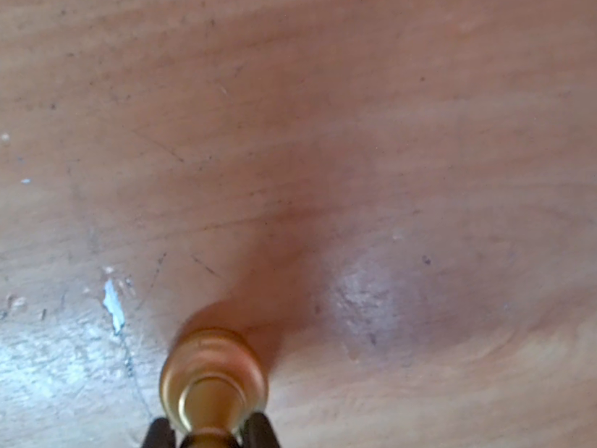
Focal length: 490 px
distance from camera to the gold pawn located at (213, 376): 0.11 m
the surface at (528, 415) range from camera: 0.14 m
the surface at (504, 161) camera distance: 0.12 m
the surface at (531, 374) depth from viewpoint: 0.14 m
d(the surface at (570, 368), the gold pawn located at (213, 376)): 0.09 m
